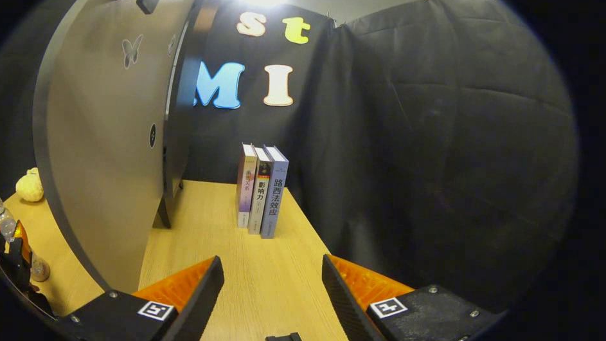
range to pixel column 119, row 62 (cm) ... 9.9
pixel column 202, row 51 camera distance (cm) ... 50.8
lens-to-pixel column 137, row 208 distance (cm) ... 21.3
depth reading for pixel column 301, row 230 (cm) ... 62.5
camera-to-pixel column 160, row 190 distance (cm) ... 35.3
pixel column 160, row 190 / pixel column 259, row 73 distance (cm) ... 89.1
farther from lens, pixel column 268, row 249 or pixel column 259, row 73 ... pixel column 259, row 73
